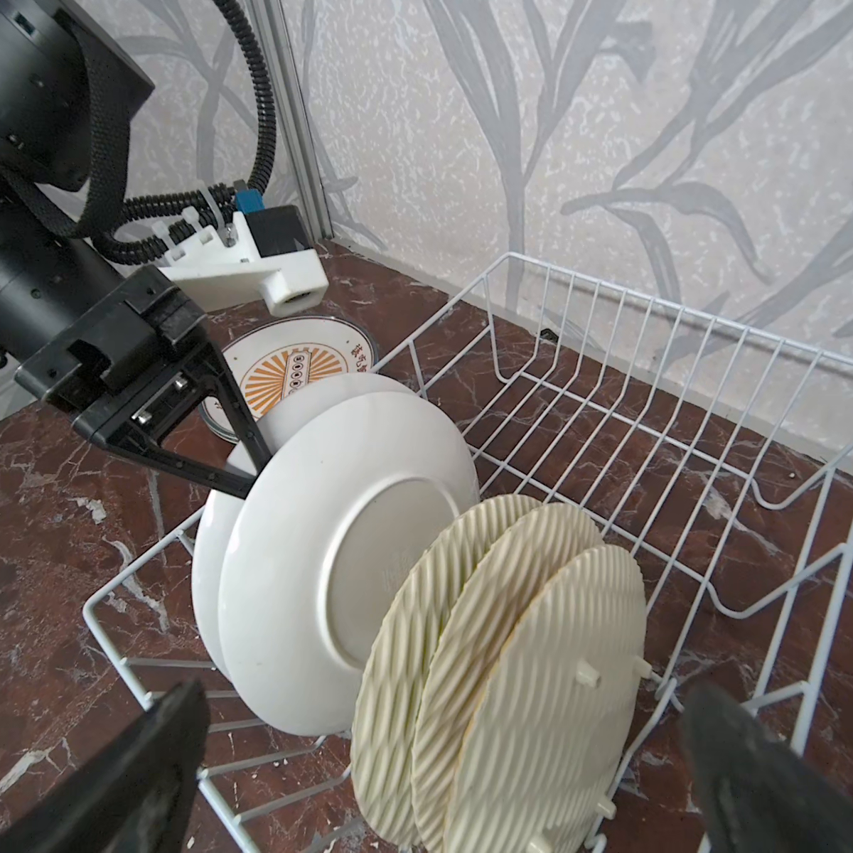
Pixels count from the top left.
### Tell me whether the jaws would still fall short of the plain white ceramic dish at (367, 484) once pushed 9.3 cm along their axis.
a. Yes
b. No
a

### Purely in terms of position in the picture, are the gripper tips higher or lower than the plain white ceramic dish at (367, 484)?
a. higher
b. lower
b

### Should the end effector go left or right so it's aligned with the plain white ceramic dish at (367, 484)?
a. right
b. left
b

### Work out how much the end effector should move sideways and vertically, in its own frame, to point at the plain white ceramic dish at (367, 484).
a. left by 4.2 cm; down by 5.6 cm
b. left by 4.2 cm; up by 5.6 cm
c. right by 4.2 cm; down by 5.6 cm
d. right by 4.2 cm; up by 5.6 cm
a

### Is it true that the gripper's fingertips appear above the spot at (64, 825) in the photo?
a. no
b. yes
b

